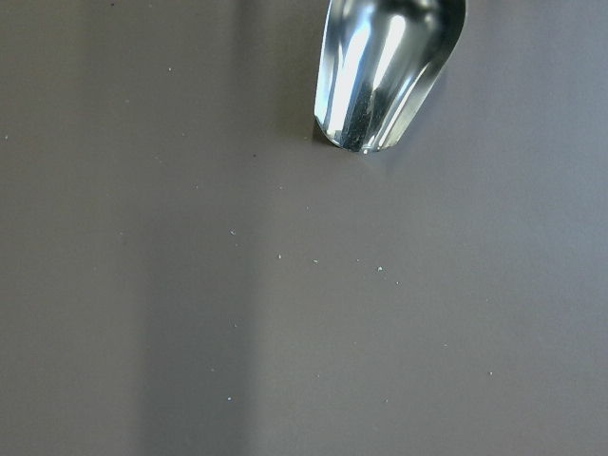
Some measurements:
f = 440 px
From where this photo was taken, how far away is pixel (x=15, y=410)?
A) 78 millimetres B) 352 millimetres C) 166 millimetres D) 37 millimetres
B
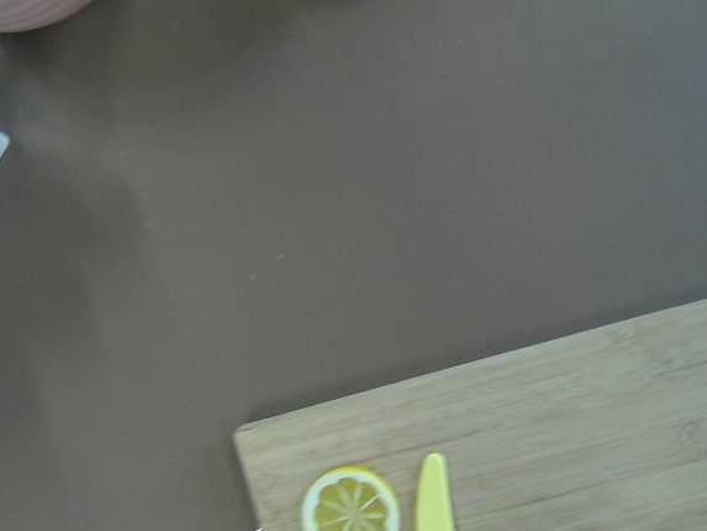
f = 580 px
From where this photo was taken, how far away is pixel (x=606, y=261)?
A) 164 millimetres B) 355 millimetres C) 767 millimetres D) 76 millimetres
B
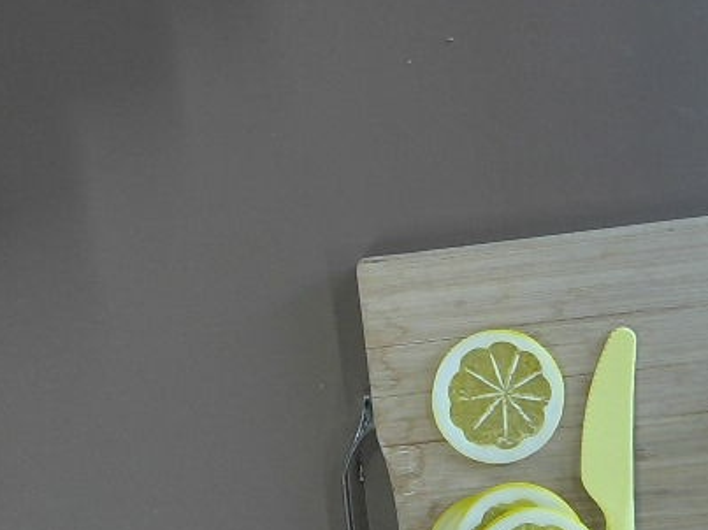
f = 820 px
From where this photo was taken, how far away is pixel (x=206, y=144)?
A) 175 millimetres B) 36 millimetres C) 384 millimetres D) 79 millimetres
C
